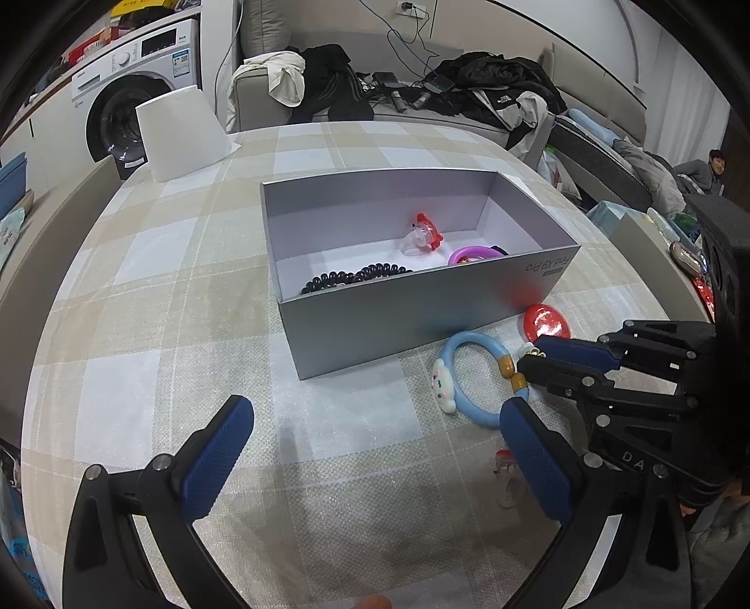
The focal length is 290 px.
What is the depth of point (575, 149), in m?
1.28
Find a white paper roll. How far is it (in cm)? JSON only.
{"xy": [183, 136], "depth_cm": 24.6}
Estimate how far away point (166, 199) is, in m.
0.25
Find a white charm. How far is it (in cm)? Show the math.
Pixel: (441, 379)
Edges: (434, 362), (453, 413)
Span in the image = √((453 - 434)² + (413 - 362)²) = 54 px
True span ≈ 2.8 cm
Distance = focal length × true span / span in the image = 290 × 2.8 / 54 = 15.0 cm
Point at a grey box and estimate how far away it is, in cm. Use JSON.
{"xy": [347, 220], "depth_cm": 19.1}
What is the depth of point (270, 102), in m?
0.67
